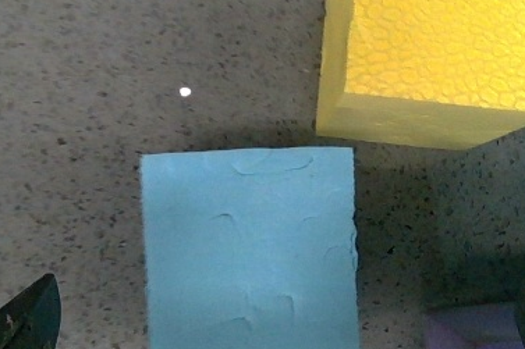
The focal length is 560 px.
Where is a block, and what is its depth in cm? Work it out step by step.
Position in the image: (251, 256)
Edges: (146, 264), (355, 255)
Size in the image = √((355 - 146)² + (264 - 255)²) = 209 px
Real size ≈ 5.7 cm
Distance = focal length · real size / size in the image = 560 · 5.7 / 209 = 15.3 cm
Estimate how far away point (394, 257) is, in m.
0.20
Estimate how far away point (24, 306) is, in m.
0.09
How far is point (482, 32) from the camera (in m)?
0.15
